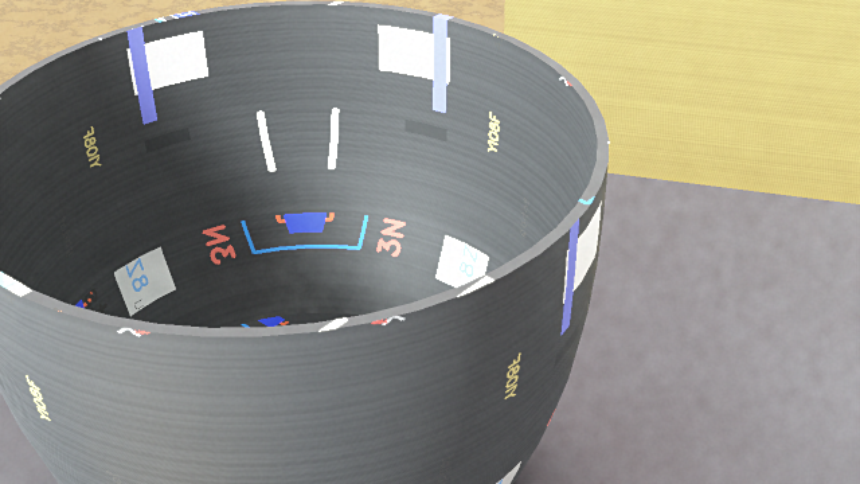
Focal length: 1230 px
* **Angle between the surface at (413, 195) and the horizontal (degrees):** 76
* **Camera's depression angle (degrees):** 34
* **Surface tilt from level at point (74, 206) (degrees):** 82
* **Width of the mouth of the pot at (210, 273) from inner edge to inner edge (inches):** 7
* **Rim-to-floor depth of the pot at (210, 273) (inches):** 4
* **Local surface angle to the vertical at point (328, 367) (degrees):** 0
